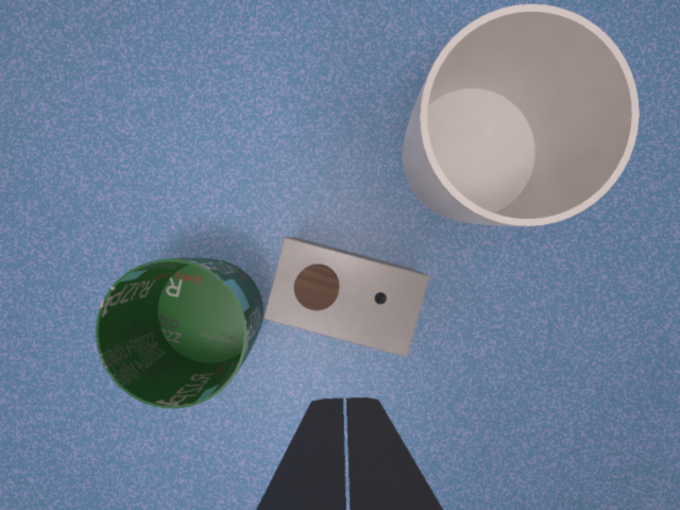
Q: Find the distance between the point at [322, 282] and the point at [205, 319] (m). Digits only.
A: 0.09
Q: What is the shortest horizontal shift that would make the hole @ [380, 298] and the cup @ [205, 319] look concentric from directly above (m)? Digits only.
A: 0.09
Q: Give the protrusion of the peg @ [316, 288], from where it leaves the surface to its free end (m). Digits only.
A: 0.01
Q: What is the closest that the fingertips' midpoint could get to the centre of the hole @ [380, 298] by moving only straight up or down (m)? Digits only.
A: 0.02
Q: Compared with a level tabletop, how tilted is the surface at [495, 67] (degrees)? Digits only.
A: 86
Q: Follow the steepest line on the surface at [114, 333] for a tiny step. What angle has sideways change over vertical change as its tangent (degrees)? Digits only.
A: 1
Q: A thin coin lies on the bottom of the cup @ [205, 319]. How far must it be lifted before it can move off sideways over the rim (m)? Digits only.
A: 0.05
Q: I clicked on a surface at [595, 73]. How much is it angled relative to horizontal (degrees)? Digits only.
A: 88
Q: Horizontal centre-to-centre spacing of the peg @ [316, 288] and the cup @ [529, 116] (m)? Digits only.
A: 0.10
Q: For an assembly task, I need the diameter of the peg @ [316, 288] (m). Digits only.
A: 0.02
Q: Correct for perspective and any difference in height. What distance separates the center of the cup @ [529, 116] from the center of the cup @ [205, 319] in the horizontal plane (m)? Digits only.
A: 0.17
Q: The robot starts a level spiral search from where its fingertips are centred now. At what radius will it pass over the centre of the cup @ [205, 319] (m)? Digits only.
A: 0.07
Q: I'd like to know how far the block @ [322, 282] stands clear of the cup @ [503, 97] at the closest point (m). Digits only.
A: 0.03
